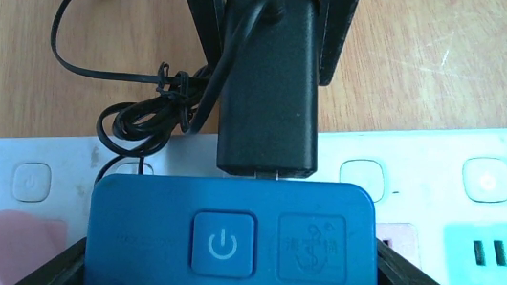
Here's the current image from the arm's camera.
<question>If your eyes travel down the frame, which of the strip at (x=420, y=177) or the plug at (x=269, y=81) is the final one they meet?</question>
<answer>the strip</answer>
<question>If the plug at (x=269, y=81) were nudged slightly leftward in the image, would it get farther sideways from the strip at (x=420, y=177)?</question>
<answer>yes</answer>
<question>If a cloth were dragged sideways across the view toward the right, which would be the final one it met, the blue cube adapter at (x=229, y=253) or the strip at (x=420, y=177)?</question>
<answer>the strip</answer>
<question>In a re-render with exponential distance fog, which would show weaker contrast, the strip at (x=420, y=177) or the blue cube adapter at (x=229, y=253)?</question>
<answer>the strip</answer>
<question>Which is safer from a crop that removes the bottom part of the photo, the plug at (x=269, y=81) or the strip at (x=420, y=177)?</question>
<answer>the plug</answer>
